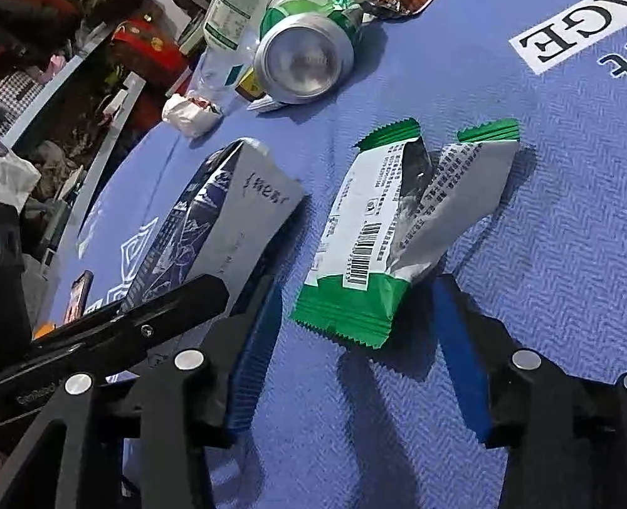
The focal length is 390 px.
Prompt: Find the distance between the green-and-white snack wrapper seen at 387,232 and the camera. [cm] Tell me briefly.
Response: 12.6 centimeters, roughly.

Prompt: Give me the depth of pixel 83,281. [cm] Tell me briefly.
Response: About 46.9 centimeters from the camera.

Prompt: What distance is pixel 69,130 from the camera at, in cm? Tell me briefly.
Response: 143.3 centimeters.

